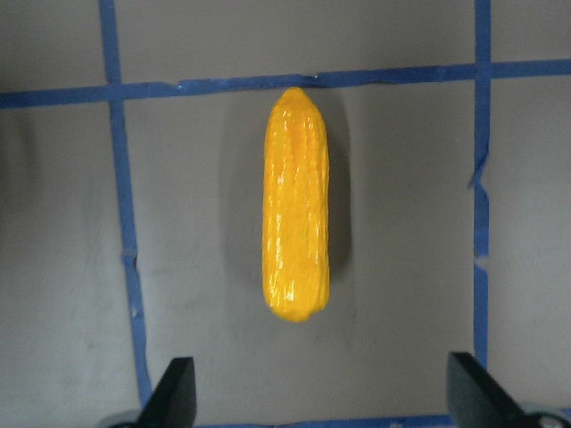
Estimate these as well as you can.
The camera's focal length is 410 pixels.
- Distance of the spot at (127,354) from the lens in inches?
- 11.5 inches
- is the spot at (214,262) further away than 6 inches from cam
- Yes
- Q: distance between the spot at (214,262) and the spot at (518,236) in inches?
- 8.1 inches
